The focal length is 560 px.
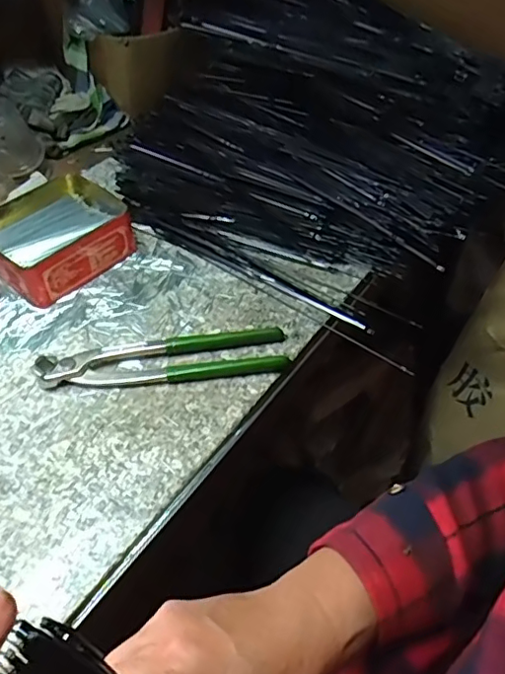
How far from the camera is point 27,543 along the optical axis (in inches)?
14.48

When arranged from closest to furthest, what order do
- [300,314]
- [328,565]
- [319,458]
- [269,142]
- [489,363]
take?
1. [328,565]
2. [300,314]
3. [269,142]
4. [489,363]
5. [319,458]

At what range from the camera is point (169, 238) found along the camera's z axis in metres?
0.573

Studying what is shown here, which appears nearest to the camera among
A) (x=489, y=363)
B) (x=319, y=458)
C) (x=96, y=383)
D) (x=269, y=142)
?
(x=96, y=383)

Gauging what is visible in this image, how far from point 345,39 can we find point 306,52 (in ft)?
0.150

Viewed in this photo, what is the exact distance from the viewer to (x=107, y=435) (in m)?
0.422

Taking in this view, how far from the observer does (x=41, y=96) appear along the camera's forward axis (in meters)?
0.731

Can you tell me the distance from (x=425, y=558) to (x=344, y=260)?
1.008ft

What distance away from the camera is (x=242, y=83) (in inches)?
24.71

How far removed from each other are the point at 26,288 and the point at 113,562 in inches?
10.19

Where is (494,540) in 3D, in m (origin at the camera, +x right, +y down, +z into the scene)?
(0.141, 0.118, 0.329)

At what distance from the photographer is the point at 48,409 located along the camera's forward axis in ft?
1.429

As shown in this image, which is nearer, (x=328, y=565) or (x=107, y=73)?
(x=328, y=565)

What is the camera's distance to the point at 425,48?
0.579m

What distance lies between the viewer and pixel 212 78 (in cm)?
63.2

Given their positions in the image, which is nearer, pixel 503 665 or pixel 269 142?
pixel 503 665

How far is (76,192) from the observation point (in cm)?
58.4

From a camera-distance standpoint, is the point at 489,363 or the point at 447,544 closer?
the point at 447,544

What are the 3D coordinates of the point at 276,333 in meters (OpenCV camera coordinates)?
(0.021, -0.004, 0.481)

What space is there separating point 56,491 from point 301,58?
51.4 centimetres

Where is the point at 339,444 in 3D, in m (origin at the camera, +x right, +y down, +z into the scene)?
(0.149, 0.183, 0.958)

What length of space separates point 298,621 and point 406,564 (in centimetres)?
7.0

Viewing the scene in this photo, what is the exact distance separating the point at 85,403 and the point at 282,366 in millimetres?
161
